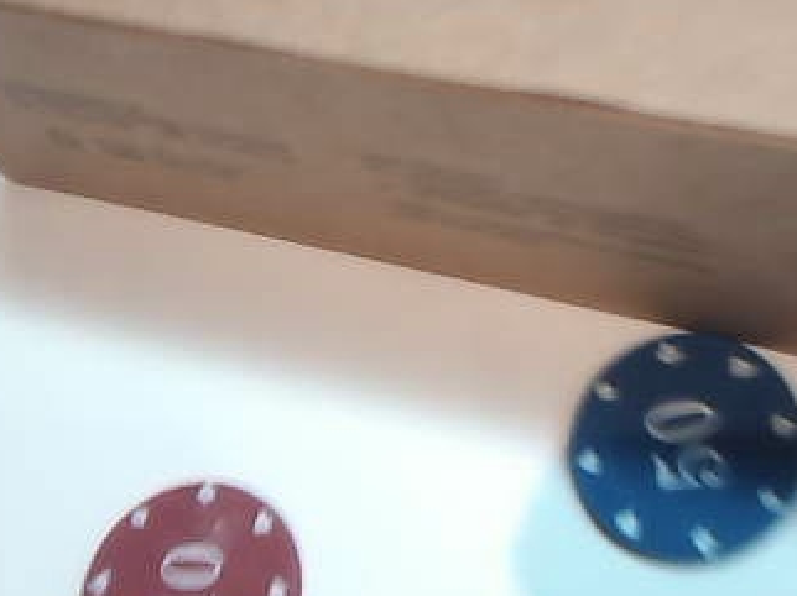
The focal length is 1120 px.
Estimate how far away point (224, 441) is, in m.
0.201
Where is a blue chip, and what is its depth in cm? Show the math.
Position in the image: (686, 448)
Edges: (577, 498), (796, 401)
Size in pixels = √((796 - 577)² + (498 - 401)²) = 240 px
Actual size ≈ 3.9 cm
Distance from the camera = focal length × actual size / size in pixels = 1120 × 3.9 / 240 = 18.2 cm
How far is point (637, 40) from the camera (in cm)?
13.7
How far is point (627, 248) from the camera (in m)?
0.169
